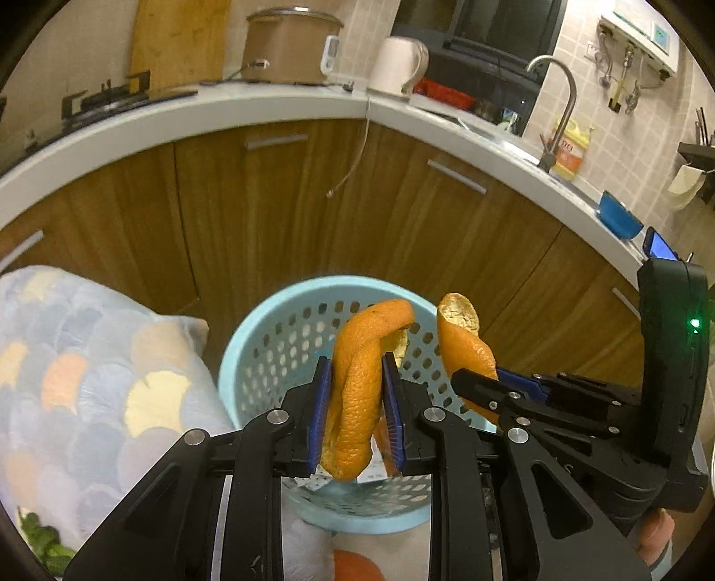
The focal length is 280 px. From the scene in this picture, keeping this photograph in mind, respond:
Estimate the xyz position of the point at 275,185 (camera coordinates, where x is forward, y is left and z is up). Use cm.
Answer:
(51.3, 16.7, 22.5)

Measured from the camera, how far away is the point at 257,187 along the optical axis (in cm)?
47.8

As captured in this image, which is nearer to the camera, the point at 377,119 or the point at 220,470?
the point at 220,470

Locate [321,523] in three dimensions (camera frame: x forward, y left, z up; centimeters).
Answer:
(14.2, 2.5, -15.8)

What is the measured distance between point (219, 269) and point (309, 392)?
20.23 inches

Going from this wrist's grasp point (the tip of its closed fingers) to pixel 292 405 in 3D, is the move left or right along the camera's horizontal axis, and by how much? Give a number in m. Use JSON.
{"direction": "left", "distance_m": 0.021}

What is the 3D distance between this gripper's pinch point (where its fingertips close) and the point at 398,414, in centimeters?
5.2

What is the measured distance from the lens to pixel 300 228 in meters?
0.68

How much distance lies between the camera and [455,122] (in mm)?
724

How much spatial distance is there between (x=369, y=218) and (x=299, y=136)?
307 millimetres

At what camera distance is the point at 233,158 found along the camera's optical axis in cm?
38.7

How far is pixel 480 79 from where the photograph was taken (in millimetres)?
768

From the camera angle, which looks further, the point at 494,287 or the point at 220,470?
the point at 494,287

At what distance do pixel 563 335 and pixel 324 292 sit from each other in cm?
58.9

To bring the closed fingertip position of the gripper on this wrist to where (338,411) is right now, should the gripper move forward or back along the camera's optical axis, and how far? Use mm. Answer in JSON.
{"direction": "back", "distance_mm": 29}

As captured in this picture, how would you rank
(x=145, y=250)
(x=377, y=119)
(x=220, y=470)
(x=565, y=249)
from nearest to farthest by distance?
(x=220, y=470)
(x=145, y=250)
(x=565, y=249)
(x=377, y=119)

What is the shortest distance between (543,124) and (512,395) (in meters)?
1.08

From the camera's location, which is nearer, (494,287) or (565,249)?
(565,249)

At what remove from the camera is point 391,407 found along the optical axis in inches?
3.30

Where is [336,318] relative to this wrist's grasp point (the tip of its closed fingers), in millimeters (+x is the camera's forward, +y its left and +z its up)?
(216, 26, 6)

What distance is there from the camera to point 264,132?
40.0cm

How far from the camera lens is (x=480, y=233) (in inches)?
21.74

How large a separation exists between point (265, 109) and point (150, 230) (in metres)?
0.27

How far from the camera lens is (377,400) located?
10.0 cm

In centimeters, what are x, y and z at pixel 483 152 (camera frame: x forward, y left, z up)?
(44.8, -24.9, 28.3)

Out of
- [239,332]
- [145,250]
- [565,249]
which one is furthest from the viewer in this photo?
[565,249]

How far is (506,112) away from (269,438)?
1193 mm
